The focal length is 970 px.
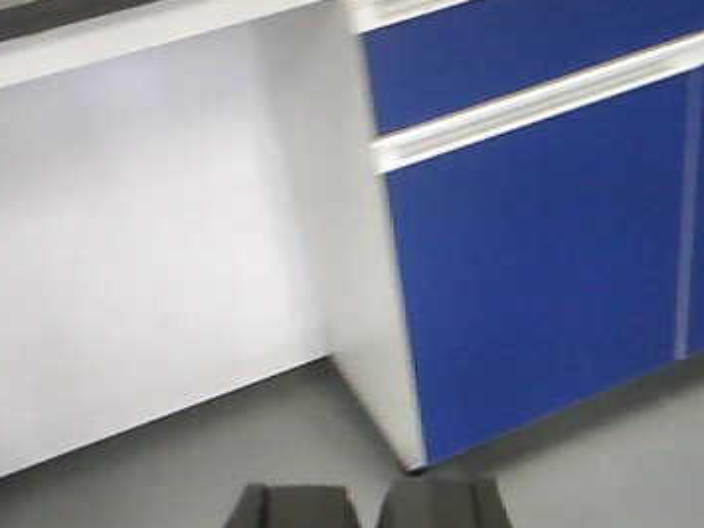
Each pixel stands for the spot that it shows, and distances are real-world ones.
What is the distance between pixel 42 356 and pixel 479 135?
2.236 feet

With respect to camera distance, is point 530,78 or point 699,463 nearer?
point 530,78

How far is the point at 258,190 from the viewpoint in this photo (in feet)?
4.33

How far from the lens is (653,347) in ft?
4.17

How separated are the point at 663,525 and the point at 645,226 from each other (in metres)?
0.36

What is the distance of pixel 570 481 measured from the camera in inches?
48.84

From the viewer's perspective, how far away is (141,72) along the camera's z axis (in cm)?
118.1

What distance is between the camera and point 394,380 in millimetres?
1198

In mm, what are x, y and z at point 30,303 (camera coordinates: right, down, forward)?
(-415, 52, 1270)

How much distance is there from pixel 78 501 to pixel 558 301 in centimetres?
71.1

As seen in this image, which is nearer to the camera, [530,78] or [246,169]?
[530,78]

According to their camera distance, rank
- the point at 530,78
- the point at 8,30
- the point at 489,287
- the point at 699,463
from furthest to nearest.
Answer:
the point at 699,463
the point at 489,287
the point at 530,78
the point at 8,30

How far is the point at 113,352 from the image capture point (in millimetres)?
1357

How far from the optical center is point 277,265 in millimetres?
1393

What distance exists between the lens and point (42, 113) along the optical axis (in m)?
1.16

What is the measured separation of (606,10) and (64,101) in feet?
2.03

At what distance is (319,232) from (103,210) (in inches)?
10.78

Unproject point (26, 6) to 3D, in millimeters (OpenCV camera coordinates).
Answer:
(-246, -195, 757)

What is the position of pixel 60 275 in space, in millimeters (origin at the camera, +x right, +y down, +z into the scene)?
(-376, 16, 1268)

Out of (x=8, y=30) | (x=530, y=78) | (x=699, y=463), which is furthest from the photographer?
(x=699, y=463)

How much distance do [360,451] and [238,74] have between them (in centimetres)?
53.1

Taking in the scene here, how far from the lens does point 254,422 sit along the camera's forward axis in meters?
1.42

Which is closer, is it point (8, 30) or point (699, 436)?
point (8, 30)
